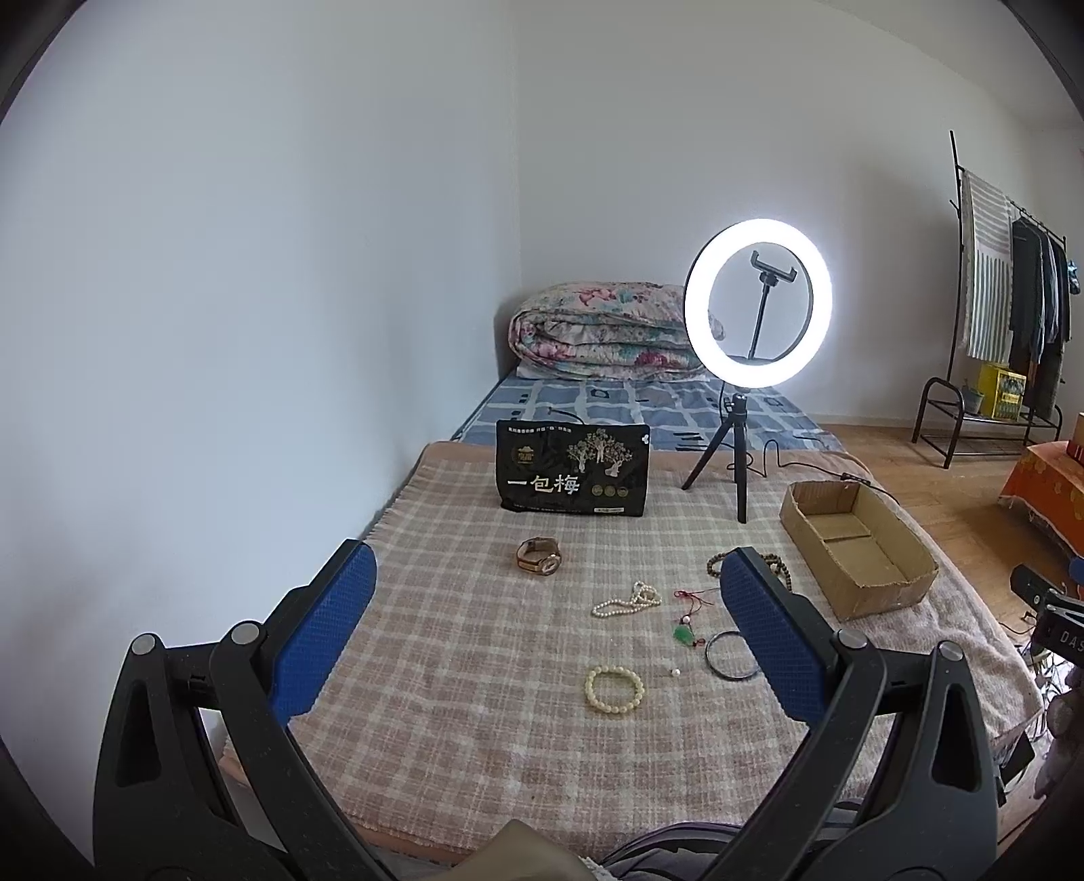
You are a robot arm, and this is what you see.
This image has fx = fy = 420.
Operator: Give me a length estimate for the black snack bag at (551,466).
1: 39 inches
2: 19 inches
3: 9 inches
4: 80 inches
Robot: 3: 9 inches
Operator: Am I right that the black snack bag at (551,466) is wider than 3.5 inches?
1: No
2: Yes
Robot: 2: Yes
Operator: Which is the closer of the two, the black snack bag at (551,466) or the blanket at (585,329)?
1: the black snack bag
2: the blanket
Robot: 1: the black snack bag
